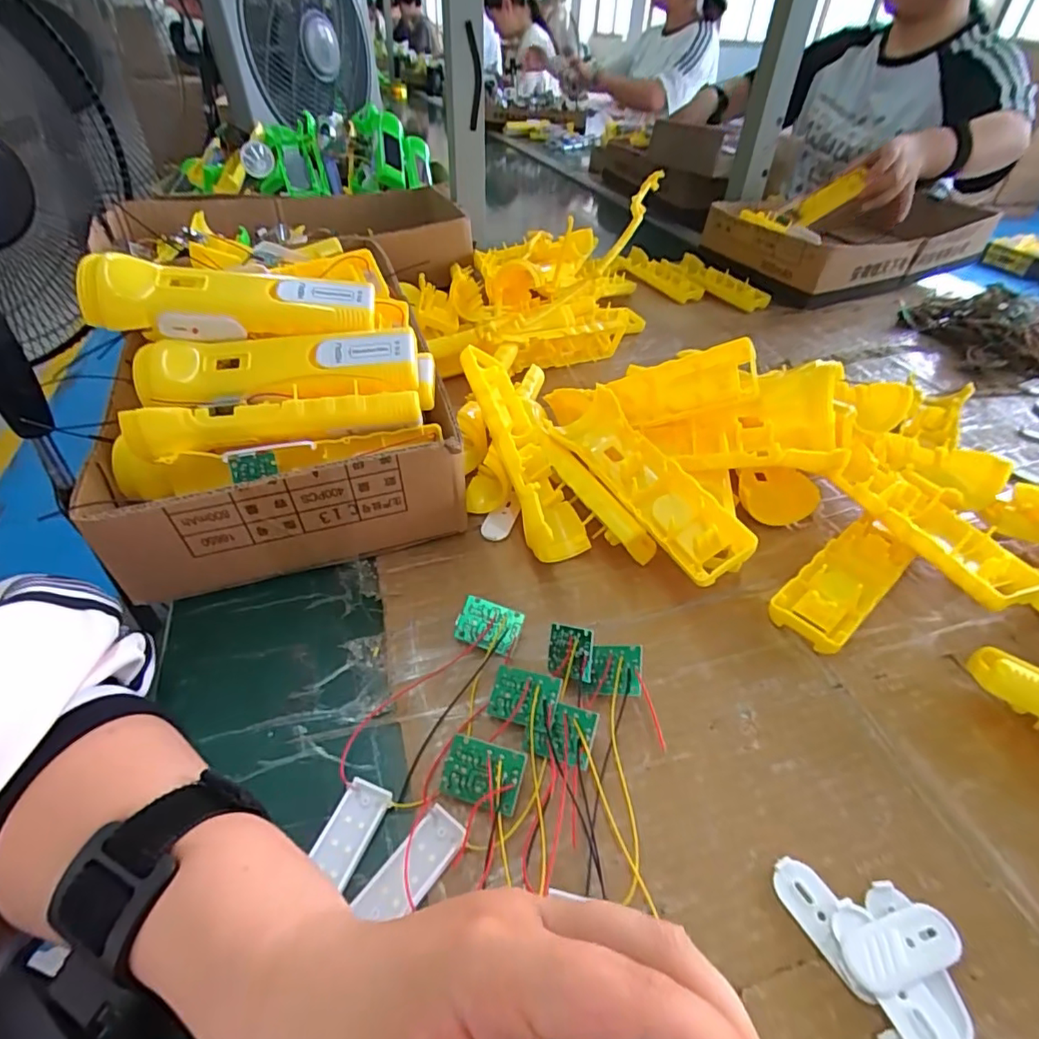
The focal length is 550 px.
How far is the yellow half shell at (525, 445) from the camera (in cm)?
37.5
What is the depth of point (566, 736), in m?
0.262
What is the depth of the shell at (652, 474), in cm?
35.3
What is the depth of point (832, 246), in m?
0.760
